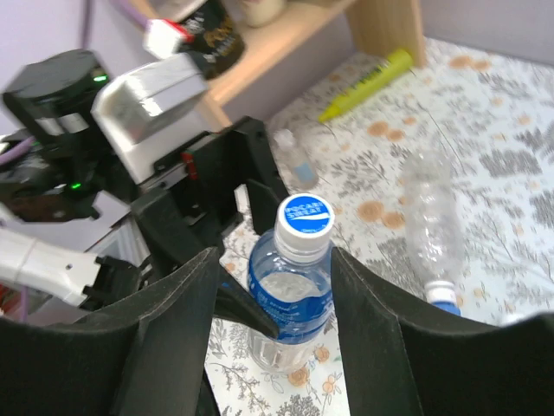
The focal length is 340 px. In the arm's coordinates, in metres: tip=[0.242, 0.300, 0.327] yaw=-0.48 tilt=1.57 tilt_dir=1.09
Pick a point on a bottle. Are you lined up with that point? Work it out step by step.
Bottle: pixel (434, 233)
Going straight down, the gripper lands at: (401, 396)
Offset right in the picture ≈ 0.083 m
Offset up in the picture ≈ 0.155 m
Picture right, in the arm's axes = (cos(yaw), sin(yaw)) = (cos(-0.48), sin(-0.48)) = (0.887, -0.462)
Picture up, in the arm's axes = (-sin(yaw), cos(yaw)) = (0.462, 0.887)
Move = offset right * picture right + offset up * picture up = 0.083 * (0.887, -0.462) + 0.155 * (0.462, 0.887) = (0.145, 0.099) m
Target = tip + move = (0.242, 0.300) + (0.145, 0.099) = (0.387, 0.399) m
Length of the move = sqrt(0.145^2 + 0.099^2) = 0.176 m
Lined up (within 0.02 m)? 0.176 >= 0.02, so no
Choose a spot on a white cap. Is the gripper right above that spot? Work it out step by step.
White cap: pixel (305, 221)
Going straight down, the gripper lands at: (401, 396)
Offset right in the picture ≈ 0.010 m, after correcting for the viewing angle (in raw pixels, the point is left of the landing spot)
Offset up in the picture ≈ 0.029 m
Picture right, in the arm's axes = (cos(yaw), sin(yaw)) = (cos(-0.48), sin(-0.48)) = (0.887, -0.462)
Picture up, in the arm's axes = (-sin(yaw), cos(yaw)) = (0.462, 0.887)
Move = offset right * picture right + offset up * picture up = 0.010 * (0.887, -0.462) + 0.029 * (0.462, 0.887) = (0.022, 0.021) m
Target = tip + move = (0.242, 0.300) + (0.022, 0.021) = (0.264, 0.321) m
Length of the move = sqrt(0.022^2 + 0.021^2) = 0.030 m
Lined up (within 0.02 m)? 0.030 >= 0.02, so no
